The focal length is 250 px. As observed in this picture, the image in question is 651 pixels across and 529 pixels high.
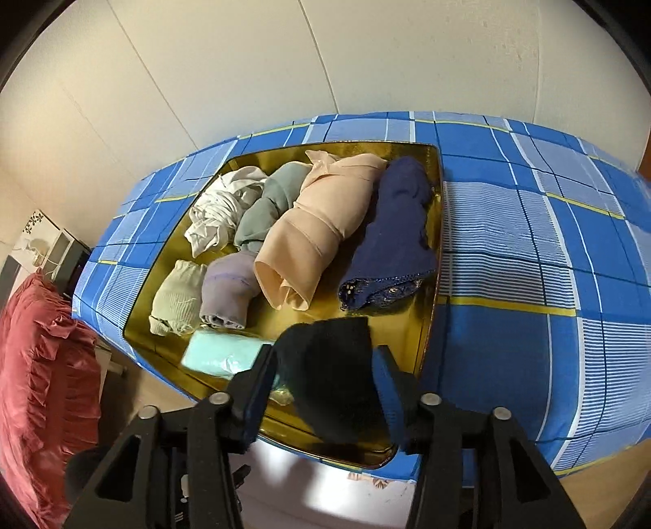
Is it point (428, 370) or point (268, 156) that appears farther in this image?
point (268, 156)

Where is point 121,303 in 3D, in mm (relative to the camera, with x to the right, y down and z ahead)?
(-355, 37, 342)

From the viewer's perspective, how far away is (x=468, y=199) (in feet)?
0.776

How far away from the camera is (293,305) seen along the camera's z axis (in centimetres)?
21.3

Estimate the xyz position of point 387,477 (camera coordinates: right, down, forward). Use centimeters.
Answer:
(5.3, 15.4, 14.8)

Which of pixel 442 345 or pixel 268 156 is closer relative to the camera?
pixel 442 345

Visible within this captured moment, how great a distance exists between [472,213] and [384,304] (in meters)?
0.152

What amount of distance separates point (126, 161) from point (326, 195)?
79.3 cm

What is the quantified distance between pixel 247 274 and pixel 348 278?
9.5 centimetres

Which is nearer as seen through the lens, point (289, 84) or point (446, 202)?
point (446, 202)

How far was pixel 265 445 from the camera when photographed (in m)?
0.420

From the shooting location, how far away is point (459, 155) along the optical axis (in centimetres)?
27.4

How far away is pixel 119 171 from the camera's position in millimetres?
601

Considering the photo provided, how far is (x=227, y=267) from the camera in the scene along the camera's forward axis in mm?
223

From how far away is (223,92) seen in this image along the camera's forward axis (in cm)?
37.1

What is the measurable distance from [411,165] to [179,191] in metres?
0.494

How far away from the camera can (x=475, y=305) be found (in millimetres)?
182

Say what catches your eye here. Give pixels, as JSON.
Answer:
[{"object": "black sock", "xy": [332, 374]}]
